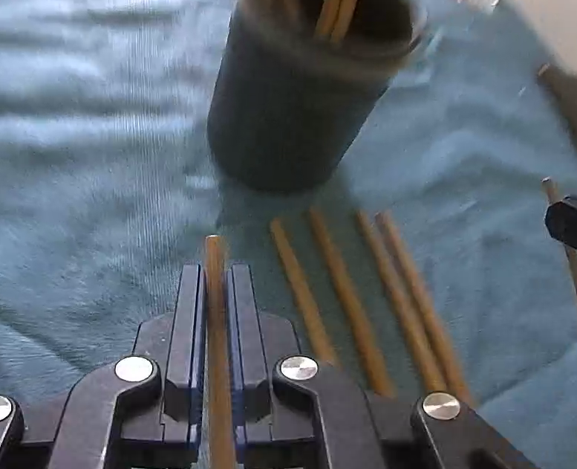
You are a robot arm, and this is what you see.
Is pixel (178, 262) nearer to the point the photo was taken from than pixel (417, 234)? Return a boolean.
True
Please identify which of pixel (375, 257) and pixel (274, 95) is nearest the camera.
Pixel (274, 95), by the look of it.
What's the camera depth reading for pixel (390, 333)? (in mm)
Maybe 216 mm.
depth from camera for pixel (254, 219)
(in mm)
Looks like 224 mm.
distance from camera to pixel (169, 203)? (in mm)
It's roughly 213 mm from the lens.
